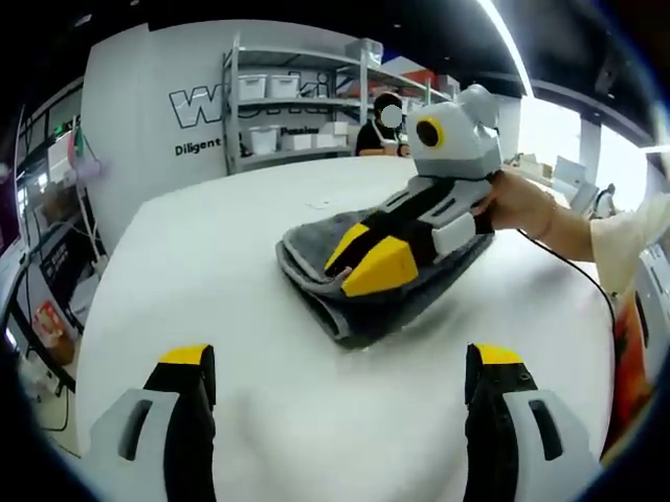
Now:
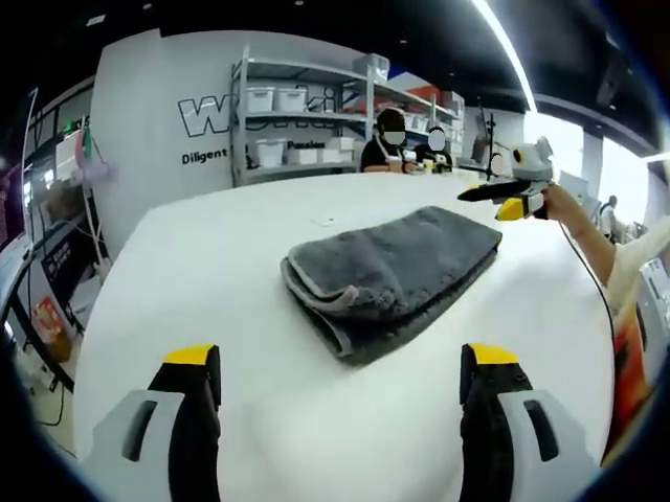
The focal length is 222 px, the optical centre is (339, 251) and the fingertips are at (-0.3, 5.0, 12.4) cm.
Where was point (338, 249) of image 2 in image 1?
[334, 230]
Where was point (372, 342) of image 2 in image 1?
[369, 324]
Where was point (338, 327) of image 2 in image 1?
[335, 309]
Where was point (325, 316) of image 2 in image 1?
[321, 298]
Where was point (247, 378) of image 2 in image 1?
[243, 365]
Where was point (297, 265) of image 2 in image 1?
[293, 248]
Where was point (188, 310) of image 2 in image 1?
[184, 301]
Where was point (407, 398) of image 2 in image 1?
[407, 381]
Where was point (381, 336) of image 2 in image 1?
[379, 317]
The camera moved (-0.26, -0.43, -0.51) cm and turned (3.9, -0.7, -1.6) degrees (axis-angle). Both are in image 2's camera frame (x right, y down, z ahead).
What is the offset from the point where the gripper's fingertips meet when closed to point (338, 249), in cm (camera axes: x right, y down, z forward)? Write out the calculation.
In image 1: (334, 230)
Lens distortion: small
With the camera's turn undone = (334, 230) rotated by (-3.9, 0.7, 1.6) degrees = (337, 245)
Parallax in y = 245 - 249 = -4 px, too small to triangulate
Depth by eye ≈ 28.4 cm
Right of the camera = (x - centre x) × depth / focal length = (338 - 339) × 28.4 / 222 = -0.1 cm
Down from the camera = (y - centre y) × depth / focal length = (249 - 251) × 28.4 / 222 = -0.3 cm
Offset = (right, down, depth) - fingertips = (-0.1, -0.3, 28.4) - (-0.3, 5.0, 12.4) = (0.2, -5.3, 16.0) cm
Is that point where the fingertips would close? no
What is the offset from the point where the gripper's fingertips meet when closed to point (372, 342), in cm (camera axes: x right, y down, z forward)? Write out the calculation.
In image 1: (369, 324)
Lens distortion: small
With the camera's turn undone = (369, 324) rotated by (-3.9, 0.7, 1.6) degrees = (370, 342)
Parallax in x = 370 - 372 = -2 px, too small to triangulate
Depth by eye ≈ 16.8 cm
Right of the camera ≈ 2.6 cm
Down from the camera ≈ 7.4 cm
Offset = (right, down, depth) - fingertips = (2.6, 7.4, 16.8) - (-0.3, 5.0, 12.4) = (2.9, 2.4, 4.4) cm
Is that point where the fingertips would close? no
